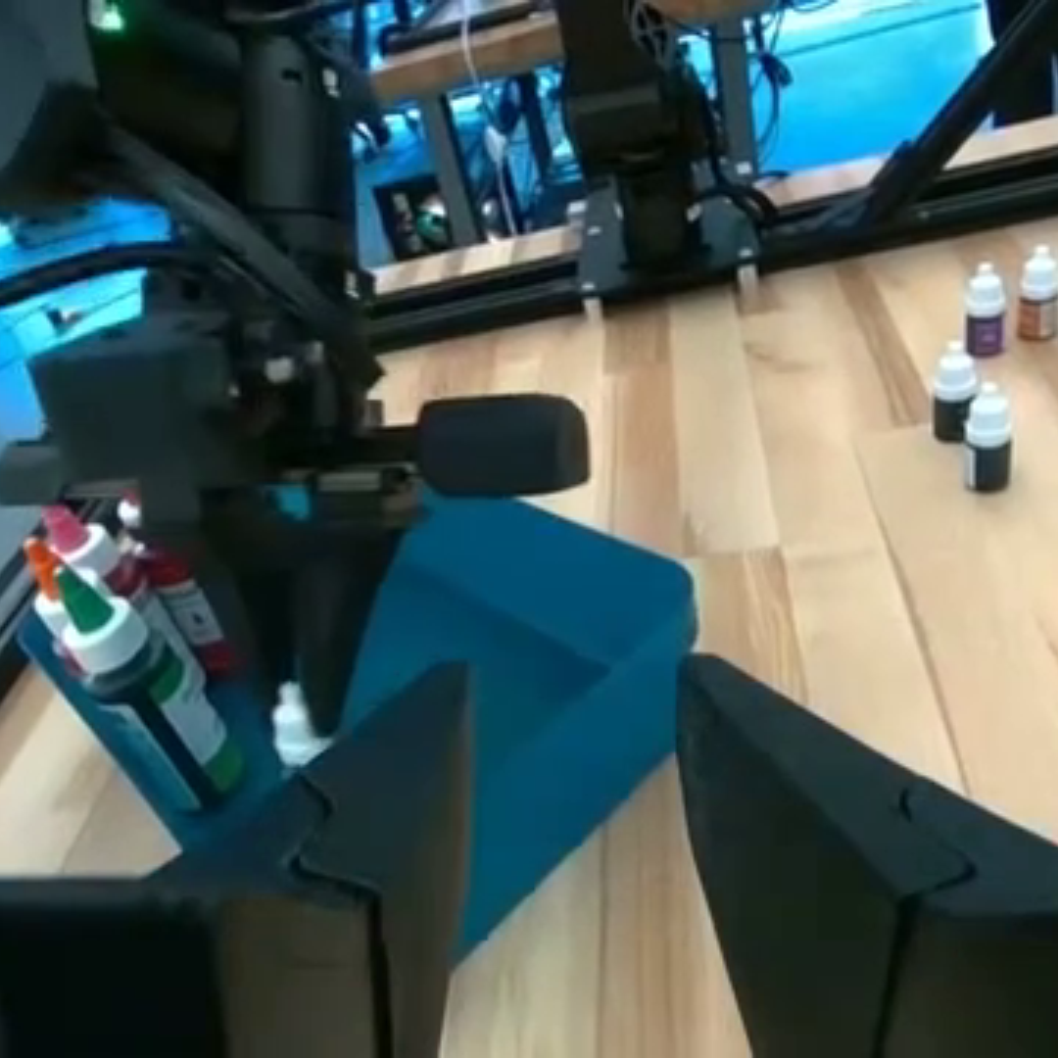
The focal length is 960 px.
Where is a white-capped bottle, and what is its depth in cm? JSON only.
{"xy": [953, 380], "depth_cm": 44.0}
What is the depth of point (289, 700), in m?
0.300
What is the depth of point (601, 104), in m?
0.583
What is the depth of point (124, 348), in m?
0.220
